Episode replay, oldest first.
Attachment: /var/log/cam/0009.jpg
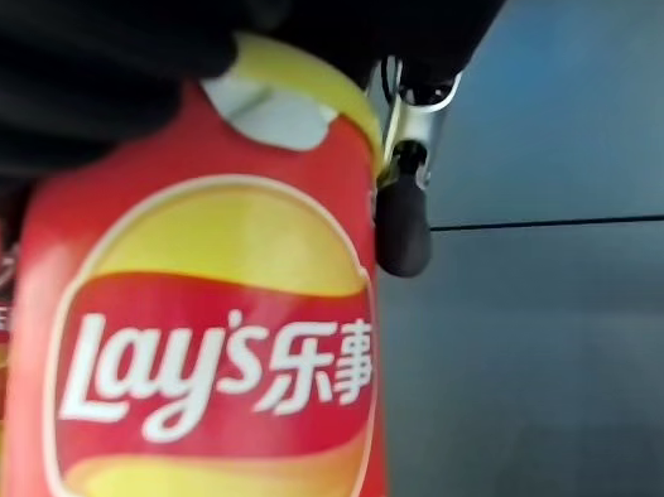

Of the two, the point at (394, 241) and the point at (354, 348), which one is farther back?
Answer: The point at (394, 241).
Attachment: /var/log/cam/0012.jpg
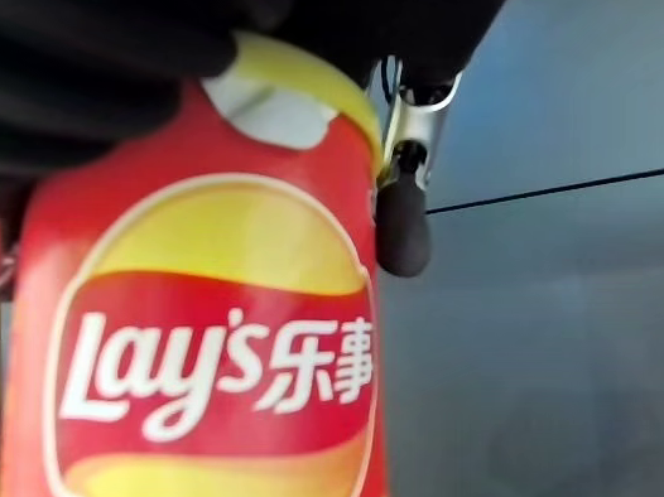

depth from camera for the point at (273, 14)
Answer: 58 millimeters.
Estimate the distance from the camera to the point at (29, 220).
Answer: 58 millimeters.
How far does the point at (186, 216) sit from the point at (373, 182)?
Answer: 36 millimeters.
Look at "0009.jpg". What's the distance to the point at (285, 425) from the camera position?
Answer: 54 millimeters.
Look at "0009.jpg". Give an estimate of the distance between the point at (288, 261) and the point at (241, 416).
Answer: 22 millimeters.
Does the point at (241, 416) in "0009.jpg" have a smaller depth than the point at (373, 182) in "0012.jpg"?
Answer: Yes.
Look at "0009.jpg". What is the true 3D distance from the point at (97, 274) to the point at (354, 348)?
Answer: 39 millimeters.
